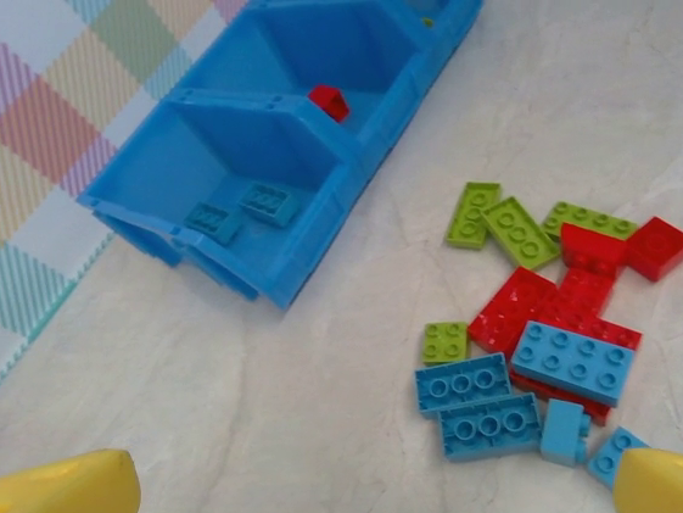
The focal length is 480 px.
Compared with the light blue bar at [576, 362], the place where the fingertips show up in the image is lower.
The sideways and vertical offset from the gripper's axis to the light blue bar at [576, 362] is 12.0 cm right and 8.6 cm down.
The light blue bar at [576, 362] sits 27.9 cm from the camera.
